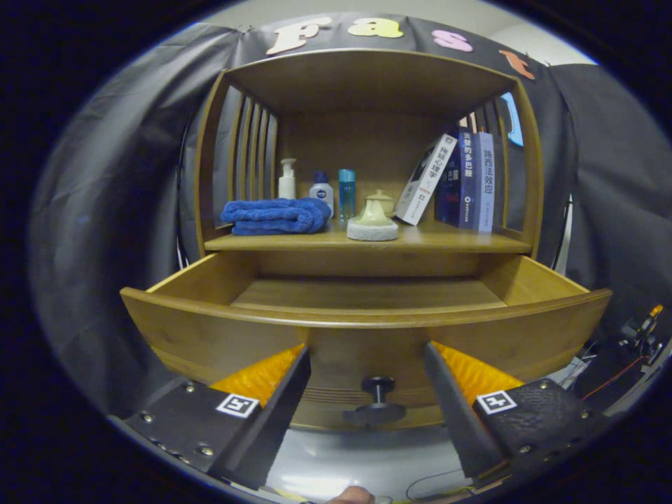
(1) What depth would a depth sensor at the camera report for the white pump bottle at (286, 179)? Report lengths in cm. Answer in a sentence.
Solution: It's 55.1 cm away.
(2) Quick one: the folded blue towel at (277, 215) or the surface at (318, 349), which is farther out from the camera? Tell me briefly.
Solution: the folded blue towel at (277, 215)
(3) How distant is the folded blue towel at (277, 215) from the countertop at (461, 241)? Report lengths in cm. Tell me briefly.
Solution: Roughly 28.4 cm.
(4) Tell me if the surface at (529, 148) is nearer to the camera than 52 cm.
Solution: Yes.
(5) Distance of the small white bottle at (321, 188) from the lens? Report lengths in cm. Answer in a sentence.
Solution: The small white bottle at (321, 188) sits about 55.1 cm away.
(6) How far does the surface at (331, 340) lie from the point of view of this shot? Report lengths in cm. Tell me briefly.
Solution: 13.8 cm.
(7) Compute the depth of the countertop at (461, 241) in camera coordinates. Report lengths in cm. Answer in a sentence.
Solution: The countertop at (461, 241) sits about 30.3 cm away.
